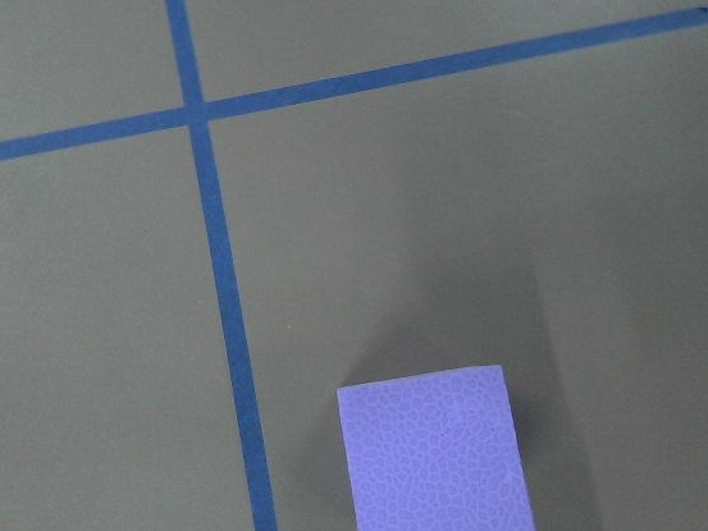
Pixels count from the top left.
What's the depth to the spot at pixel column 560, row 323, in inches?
Roughly 11.1 inches from the viewpoint.
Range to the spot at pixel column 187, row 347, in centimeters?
Maybe 27.9 centimeters.
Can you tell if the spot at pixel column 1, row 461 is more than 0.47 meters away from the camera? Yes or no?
no
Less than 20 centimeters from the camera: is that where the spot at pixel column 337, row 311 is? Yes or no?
no
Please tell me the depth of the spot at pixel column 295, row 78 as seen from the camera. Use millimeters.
I'd estimate 301 millimeters.
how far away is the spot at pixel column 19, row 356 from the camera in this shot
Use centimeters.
Estimated at 27.7 centimeters.
